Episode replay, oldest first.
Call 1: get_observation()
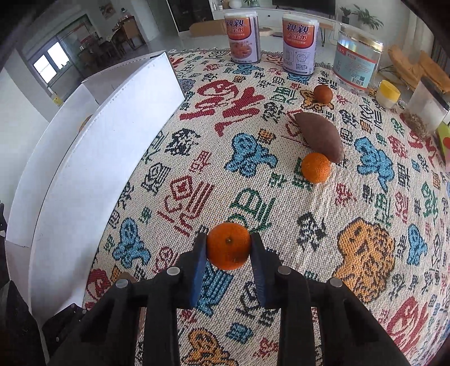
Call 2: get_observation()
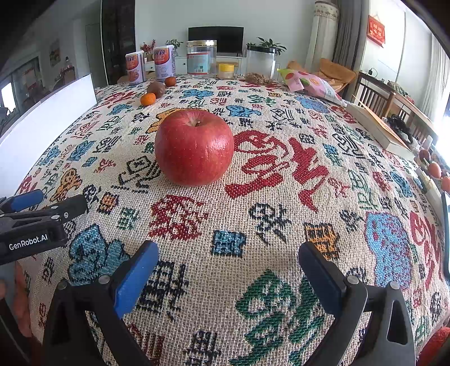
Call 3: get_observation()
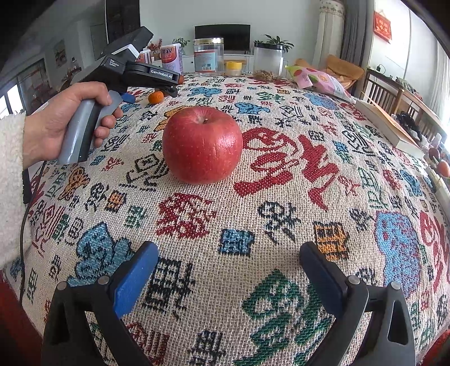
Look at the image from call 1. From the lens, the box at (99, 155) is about 15.1 cm away.
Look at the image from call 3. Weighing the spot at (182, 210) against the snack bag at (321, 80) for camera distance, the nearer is the spot at (182, 210).
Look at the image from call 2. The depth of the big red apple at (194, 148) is 11.3 cm.
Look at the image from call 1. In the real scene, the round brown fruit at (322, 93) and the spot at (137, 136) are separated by 26.5 cm, point to point.
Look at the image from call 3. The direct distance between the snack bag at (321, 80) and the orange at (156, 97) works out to 40.1 cm.
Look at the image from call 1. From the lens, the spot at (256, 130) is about 20.4 cm away.
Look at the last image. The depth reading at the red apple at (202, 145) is 11.1 cm.
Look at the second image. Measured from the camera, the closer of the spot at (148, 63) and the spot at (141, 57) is the spot at (141, 57).
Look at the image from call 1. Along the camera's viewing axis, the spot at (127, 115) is 16.7 cm out.
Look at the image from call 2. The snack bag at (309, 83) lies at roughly 35.3 cm from the camera.
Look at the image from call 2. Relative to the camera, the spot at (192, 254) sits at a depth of 11.0 cm.
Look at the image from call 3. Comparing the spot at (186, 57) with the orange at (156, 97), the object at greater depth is the spot at (186, 57).
